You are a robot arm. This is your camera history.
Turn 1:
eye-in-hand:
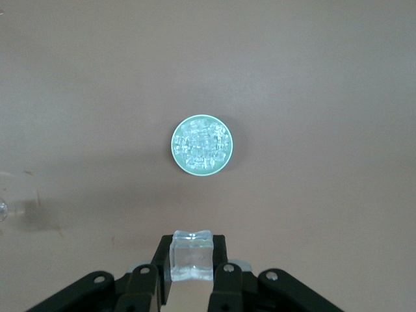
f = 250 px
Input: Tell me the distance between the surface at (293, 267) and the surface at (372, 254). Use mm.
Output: The estimated distance from the surface at (372, 254) to the surface at (293, 267) is 209 millimetres.
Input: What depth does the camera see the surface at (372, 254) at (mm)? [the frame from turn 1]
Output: From the lens, the surface at (372, 254) is about 653 millimetres away.
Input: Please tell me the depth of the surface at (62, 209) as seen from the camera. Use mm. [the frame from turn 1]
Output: The surface at (62, 209) has a depth from the camera of 616 millimetres.
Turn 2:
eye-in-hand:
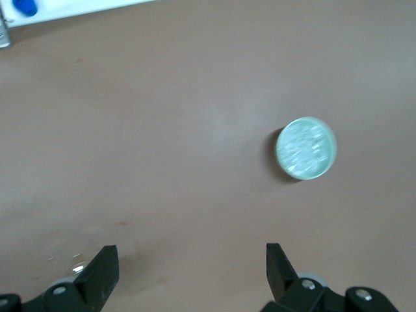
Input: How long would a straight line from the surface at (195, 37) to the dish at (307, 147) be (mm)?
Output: The estimated distance from the dish at (307, 147) to the surface at (195, 37) is 358 millimetres.
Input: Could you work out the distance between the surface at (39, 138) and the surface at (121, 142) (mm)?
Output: The actual distance between the surface at (39, 138) and the surface at (121, 142) is close to 165 millimetres.
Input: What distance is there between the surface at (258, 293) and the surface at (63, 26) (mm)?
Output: The surface at (258, 293) and the surface at (63, 26) are 729 millimetres apart.
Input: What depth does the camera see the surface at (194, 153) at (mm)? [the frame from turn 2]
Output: The surface at (194, 153) has a depth from the camera of 564 millimetres.
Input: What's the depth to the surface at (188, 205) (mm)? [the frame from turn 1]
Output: In camera coordinates, the surface at (188, 205) has a depth of 621 millimetres.
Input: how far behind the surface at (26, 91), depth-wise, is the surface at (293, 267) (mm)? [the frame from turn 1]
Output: The range offset of the surface at (293, 267) beyond the surface at (26, 91) is 86 millimetres.
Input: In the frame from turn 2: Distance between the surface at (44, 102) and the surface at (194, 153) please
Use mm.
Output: Measured point to point, the surface at (44, 102) and the surface at (194, 153) are 330 millimetres apart.
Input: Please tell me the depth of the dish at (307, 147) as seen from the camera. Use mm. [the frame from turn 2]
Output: Measured from the camera, the dish at (307, 147) is 565 millimetres away.
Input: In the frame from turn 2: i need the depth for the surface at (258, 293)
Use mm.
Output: Seen from the camera, the surface at (258, 293) lies at a depth of 574 millimetres.
